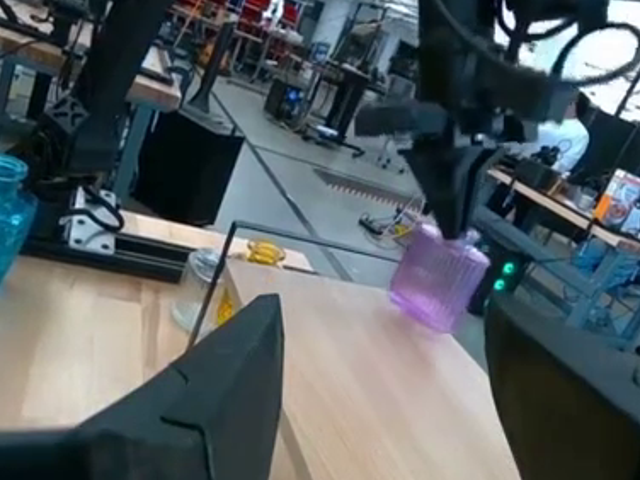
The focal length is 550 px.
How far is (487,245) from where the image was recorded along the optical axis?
11.500ft

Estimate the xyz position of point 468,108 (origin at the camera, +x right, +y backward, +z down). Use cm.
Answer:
(10.8, -39.6, -9.5)

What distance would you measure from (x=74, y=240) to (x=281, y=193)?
138.02 inches

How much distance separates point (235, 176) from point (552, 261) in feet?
7.43

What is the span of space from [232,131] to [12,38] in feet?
4.53

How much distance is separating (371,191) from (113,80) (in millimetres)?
4573

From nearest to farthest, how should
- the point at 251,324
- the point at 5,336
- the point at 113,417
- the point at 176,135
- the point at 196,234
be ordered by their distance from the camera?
the point at 113,417 < the point at 251,324 < the point at 5,336 < the point at 196,234 < the point at 176,135

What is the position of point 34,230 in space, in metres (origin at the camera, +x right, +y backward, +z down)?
(-0.320, -0.620, -0.011)

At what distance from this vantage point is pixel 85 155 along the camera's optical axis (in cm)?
57.9

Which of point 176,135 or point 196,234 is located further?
point 176,135

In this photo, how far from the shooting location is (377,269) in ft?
11.19

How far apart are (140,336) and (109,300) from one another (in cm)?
6.8

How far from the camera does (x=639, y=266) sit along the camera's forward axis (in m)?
3.38

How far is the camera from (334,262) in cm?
326.0

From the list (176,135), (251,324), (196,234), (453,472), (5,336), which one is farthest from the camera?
(176,135)

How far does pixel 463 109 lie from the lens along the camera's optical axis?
1.297 ft

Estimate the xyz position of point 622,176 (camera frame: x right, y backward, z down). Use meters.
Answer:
(1.709, -3.084, -0.362)

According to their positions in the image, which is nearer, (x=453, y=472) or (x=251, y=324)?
(x=251, y=324)

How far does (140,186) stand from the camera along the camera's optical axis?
3.02 m

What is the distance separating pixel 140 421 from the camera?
0.06 m

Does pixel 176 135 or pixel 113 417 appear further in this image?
pixel 176 135

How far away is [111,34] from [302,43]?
474.9cm

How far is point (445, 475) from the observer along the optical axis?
1.024 feet
